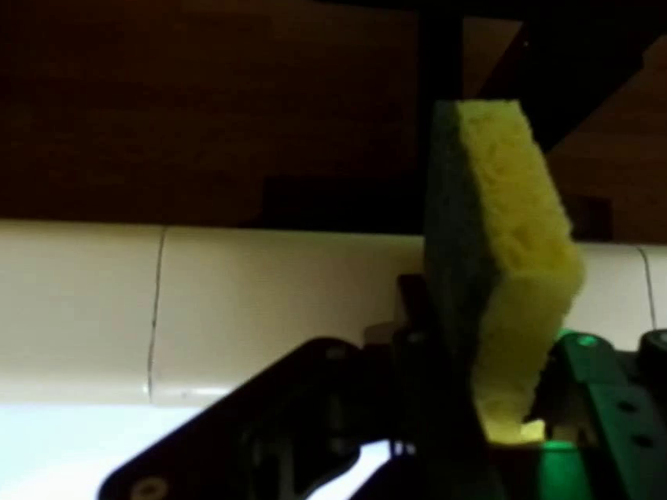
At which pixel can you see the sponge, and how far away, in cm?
(522, 204), 10.0 cm

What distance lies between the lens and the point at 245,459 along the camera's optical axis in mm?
91

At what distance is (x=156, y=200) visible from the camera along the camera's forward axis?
1090 mm

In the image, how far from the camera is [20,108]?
110.9 centimetres

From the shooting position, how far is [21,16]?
114.8cm

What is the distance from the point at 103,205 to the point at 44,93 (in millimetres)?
257

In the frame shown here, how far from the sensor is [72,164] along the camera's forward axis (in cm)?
109.4

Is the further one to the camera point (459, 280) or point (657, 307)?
point (657, 307)

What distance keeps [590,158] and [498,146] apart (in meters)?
1.22

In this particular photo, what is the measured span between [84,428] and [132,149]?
99.8cm

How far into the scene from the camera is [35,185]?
3.550 ft

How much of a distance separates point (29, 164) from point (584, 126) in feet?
3.67

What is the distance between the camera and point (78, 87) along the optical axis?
1.12 m

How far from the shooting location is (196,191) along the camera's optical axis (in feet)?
3.60

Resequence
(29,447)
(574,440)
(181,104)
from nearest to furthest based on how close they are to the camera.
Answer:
1. (574,440)
2. (29,447)
3. (181,104)

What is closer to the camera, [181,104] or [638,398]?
[638,398]

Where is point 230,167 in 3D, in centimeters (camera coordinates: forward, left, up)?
(111.2, 20.0, 16.0)

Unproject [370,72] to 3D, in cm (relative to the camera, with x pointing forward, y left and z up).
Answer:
(117.3, -7.5, 36.0)
